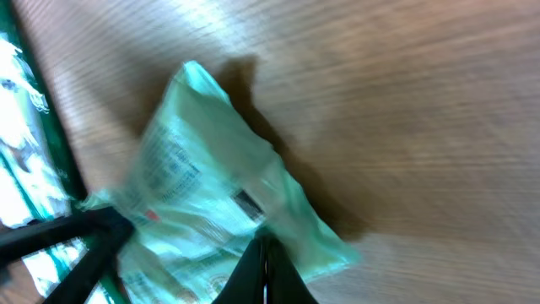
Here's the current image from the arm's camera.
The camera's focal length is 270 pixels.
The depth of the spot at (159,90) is 4.3 in.
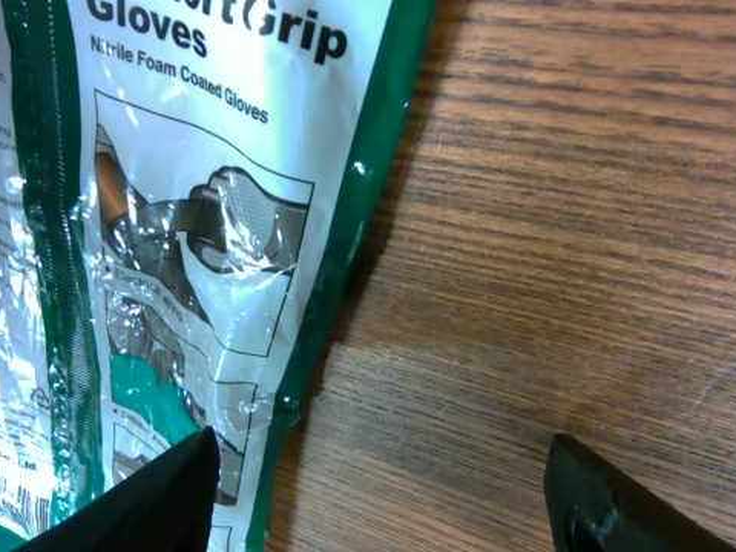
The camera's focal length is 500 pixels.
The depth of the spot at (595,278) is 3.2 in.
